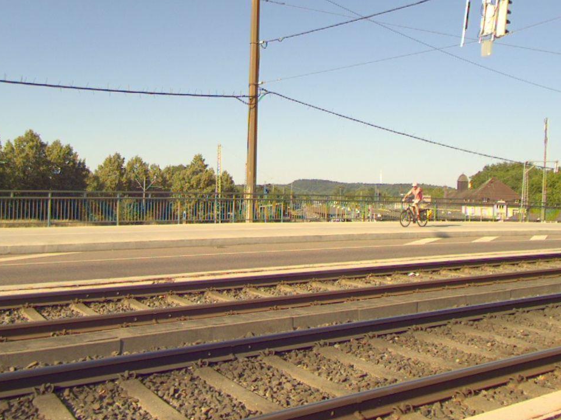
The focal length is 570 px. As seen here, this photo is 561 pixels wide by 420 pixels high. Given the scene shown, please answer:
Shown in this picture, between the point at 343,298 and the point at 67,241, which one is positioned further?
the point at 67,241

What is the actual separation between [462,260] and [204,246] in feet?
22.7

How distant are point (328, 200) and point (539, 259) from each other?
14.1m

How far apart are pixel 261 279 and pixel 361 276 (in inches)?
81.6

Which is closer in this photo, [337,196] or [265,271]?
[265,271]

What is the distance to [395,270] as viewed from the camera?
1081 centimetres

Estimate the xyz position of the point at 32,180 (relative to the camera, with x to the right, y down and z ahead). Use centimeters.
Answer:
(-3215, -371, 7062)

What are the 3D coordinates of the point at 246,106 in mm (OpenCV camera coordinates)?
(-1508, -4395, 25089)

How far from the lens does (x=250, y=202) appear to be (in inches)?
985

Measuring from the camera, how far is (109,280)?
8.51 m

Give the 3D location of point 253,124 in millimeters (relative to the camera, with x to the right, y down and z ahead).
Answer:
(-1241, -3614, 25178)

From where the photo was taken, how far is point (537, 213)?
38.5 meters

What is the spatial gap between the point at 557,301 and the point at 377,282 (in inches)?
97.9

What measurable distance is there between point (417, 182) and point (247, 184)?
7672 millimetres

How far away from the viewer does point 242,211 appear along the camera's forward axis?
24996 millimetres

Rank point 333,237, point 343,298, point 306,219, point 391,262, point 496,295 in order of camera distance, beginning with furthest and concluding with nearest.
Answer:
1. point 306,219
2. point 333,237
3. point 391,262
4. point 496,295
5. point 343,298

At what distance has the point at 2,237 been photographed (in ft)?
49.4

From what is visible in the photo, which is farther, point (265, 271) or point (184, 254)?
point (184, 254)

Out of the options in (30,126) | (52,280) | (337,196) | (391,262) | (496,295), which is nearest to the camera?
(496,295)

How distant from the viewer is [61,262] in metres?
12.0

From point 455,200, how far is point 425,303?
87.7 ft

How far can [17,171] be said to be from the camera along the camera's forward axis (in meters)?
70.3

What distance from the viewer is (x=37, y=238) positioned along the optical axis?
14852 mm
